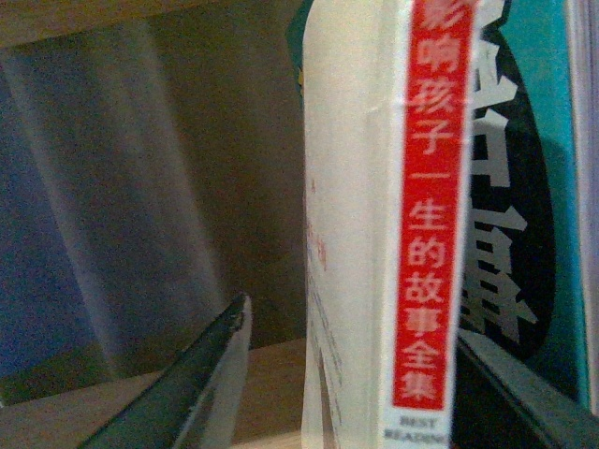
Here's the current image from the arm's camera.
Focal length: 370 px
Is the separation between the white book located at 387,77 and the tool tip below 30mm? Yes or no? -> no
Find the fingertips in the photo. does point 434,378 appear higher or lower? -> lower
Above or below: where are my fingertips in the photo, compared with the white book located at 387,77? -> below
